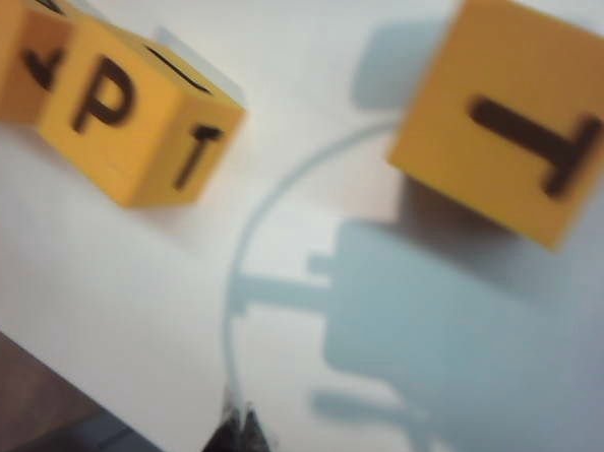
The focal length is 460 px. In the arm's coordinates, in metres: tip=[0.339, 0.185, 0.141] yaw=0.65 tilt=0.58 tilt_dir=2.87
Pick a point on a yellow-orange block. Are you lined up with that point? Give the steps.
Yellow-orange block: at (131, 107)
Going straight down, the gripper lands at: (360, 307)
Error right in the image ≈ -0.074 m
Error up in the image ≈ 0.076 m
Image right, in the arm's axes = (cos(yaw), sin(yaw)) = (cos(0.65), sin(0.65)) = (0.796, 0.605)
Image up, in the arm's axes = (-sin(yaw), cos(yaw)) = (-0.605, 0.796)
Move = error right * image right + error up * image up = -0.074 * (0.796, 0.605) + 0.076 * (-0.605, 0.796) = (-0.105, 0.016) m
Goal = tip + move = (0.339, 0.185) + (-0.105, 0.016) = (0.234, 0.201) m
Length of the move = sqrt((-0.105)^2 + 0.016^2) = 0.106 m
Lined up (within 0.02 m)? 0.106 >= 0.02, so no
